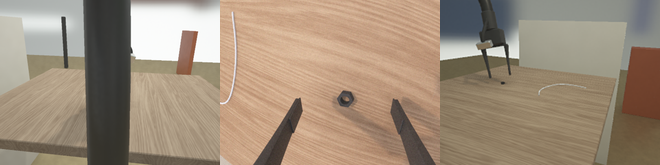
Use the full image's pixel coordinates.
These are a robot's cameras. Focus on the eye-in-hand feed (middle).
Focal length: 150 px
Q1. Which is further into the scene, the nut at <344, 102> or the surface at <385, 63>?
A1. nut at <344, 102>

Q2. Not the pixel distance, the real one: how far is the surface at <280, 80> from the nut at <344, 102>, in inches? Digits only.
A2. 3.5

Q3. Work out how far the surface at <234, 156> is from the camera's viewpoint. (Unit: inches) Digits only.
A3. 13.7

